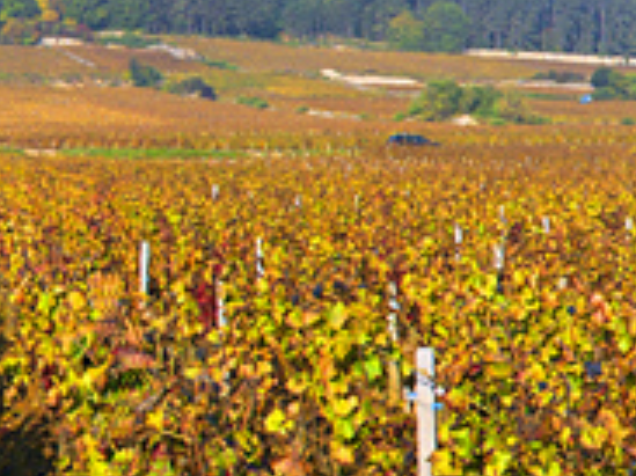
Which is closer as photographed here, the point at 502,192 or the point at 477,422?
the point at 477,422

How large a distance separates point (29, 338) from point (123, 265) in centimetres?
363

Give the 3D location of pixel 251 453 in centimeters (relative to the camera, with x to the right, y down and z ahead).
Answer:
(-27, 89, 640)

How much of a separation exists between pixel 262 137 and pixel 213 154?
13.4m

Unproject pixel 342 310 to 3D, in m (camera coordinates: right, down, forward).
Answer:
(0.13, 0.39, 8.41)

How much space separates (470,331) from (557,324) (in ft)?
3.17

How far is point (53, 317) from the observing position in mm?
10085

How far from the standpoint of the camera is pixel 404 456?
7296mm

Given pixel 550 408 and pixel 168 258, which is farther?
pixel 168 258

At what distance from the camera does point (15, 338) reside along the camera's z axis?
12.0 metres

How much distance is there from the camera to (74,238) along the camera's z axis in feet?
51.4

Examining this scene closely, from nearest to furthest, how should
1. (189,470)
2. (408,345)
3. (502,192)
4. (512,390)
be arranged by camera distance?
1. (189,470)
2. (512,390)
3. (408,345)
4. (502,192)

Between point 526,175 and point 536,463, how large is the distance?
88.8ft

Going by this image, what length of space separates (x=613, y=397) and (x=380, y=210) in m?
12.7

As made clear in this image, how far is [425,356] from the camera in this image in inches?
248

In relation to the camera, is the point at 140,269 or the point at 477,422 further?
the point at 140,269

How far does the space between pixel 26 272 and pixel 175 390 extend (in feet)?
19.2

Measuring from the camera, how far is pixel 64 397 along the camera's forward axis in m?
8.73

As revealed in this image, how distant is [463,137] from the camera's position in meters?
79.1

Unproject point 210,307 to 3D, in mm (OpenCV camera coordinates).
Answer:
(-796, 509, 11375)

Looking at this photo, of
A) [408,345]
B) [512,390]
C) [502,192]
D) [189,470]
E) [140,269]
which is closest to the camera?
[189,470]

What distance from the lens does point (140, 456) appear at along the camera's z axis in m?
6.56

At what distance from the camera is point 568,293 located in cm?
1010
